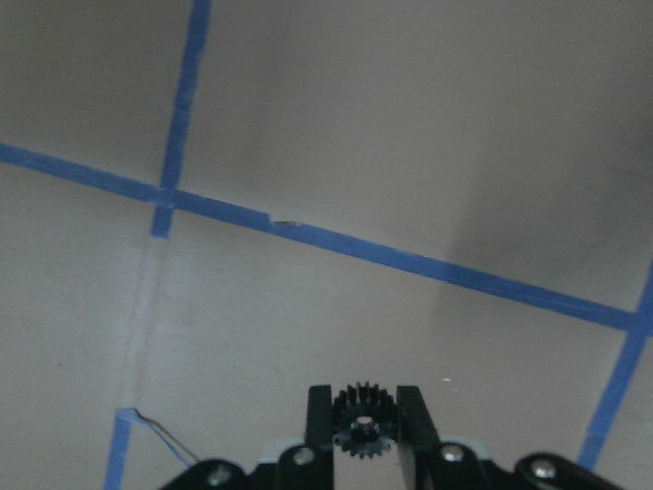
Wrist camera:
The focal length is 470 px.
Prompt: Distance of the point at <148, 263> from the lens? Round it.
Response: I'd estimate 25 centimeters.

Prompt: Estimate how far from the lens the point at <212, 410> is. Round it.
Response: The depth is 26 centimeters.

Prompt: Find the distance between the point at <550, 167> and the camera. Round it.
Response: The point at <550, 167> sits about 23 centimeters away.

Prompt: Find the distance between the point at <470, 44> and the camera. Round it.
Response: About 22 centimeters.

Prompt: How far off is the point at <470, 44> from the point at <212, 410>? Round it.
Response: Straight line: 23 centimeters.

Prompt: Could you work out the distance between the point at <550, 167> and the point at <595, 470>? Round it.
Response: They're about 16 centimeters apart.

